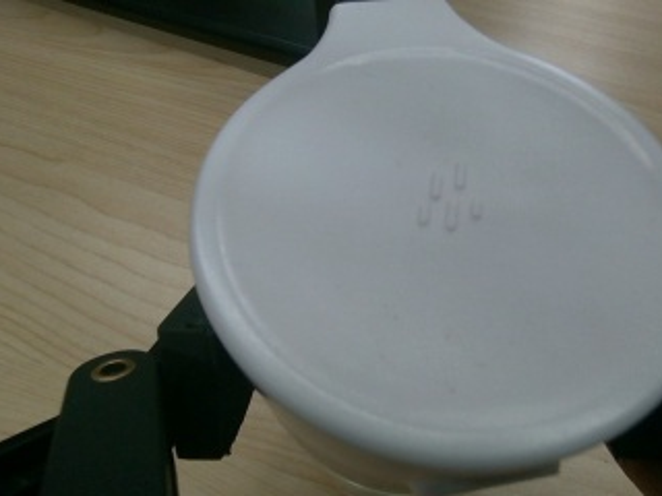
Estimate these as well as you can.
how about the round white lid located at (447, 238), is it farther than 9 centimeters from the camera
No

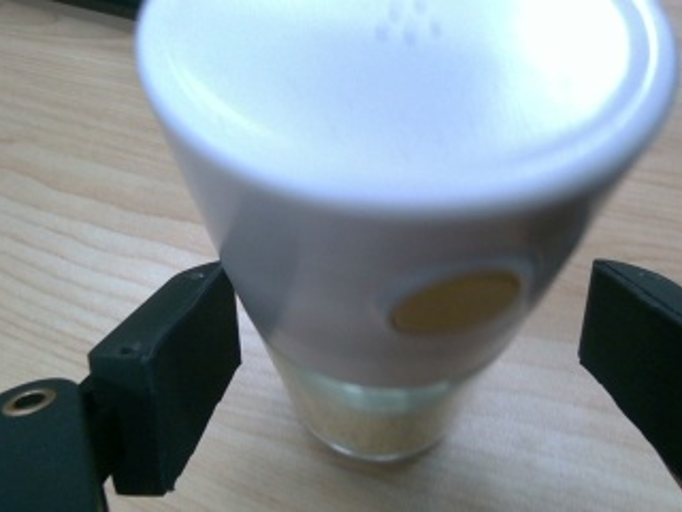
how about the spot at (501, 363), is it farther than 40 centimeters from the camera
No

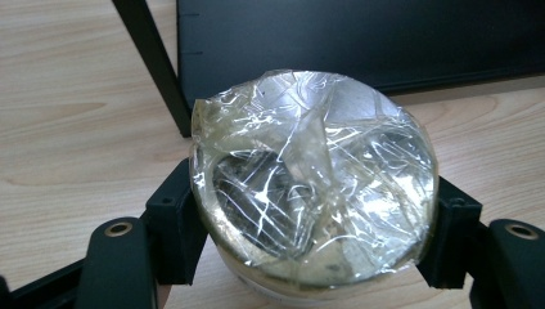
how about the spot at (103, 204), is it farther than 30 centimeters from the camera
No

